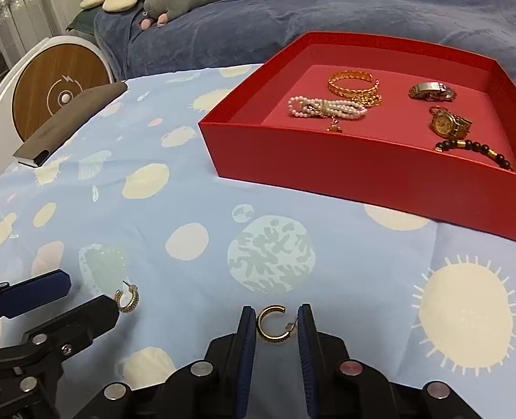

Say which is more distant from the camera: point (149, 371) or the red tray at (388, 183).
The red tray at (388, 183) lies farther out.
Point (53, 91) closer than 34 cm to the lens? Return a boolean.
False
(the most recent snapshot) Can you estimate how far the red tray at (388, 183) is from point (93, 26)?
I'd say 134.9 cm.
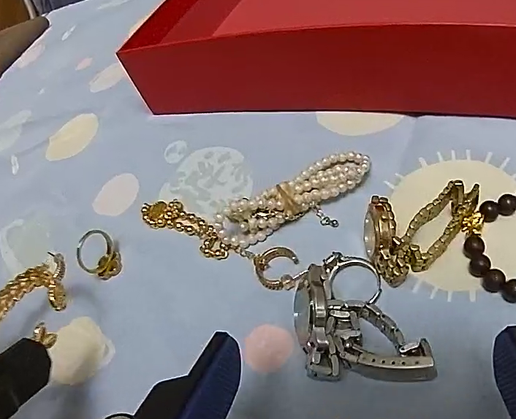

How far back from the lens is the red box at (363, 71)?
Maybe 18.7 cm.
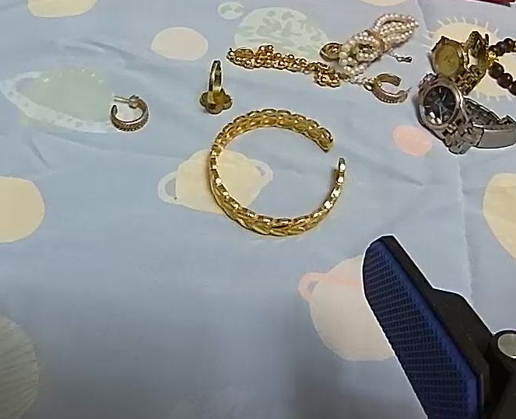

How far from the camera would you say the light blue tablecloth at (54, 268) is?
Close to 16.8 cm.
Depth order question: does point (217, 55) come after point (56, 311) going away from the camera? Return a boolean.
True
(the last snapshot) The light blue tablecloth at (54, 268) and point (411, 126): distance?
Looks like 16.8 cm.
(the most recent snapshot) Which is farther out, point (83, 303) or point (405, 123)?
My answer is point (405, 123).
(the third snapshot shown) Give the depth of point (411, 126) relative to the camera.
Approximately 21.9 cm.
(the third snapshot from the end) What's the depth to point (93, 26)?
90.8 cm, roughly.
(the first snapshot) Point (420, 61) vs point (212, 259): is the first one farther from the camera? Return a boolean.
True
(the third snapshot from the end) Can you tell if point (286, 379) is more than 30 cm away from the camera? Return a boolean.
False
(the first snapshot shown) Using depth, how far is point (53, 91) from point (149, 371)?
Just about 111.0 cm.
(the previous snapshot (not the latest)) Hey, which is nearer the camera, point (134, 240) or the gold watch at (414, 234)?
The closer one is the gold watch at (414, 234).
